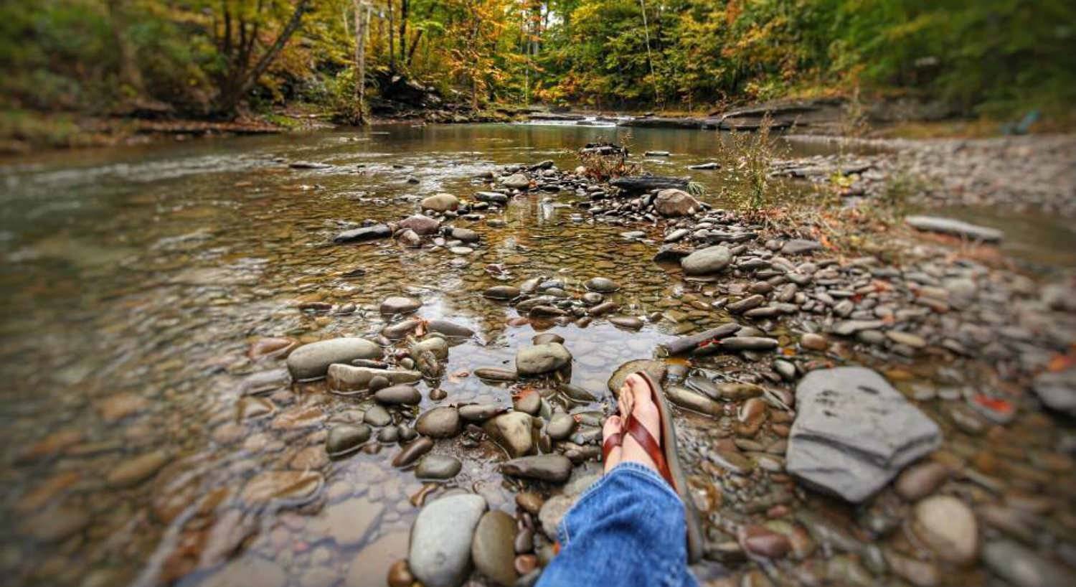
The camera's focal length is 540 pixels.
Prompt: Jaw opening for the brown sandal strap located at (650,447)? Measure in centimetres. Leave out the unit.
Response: 2.1

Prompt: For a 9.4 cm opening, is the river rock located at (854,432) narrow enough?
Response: no

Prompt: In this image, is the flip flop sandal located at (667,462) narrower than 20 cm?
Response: yes

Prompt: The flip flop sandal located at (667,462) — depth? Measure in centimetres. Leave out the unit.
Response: 76.5

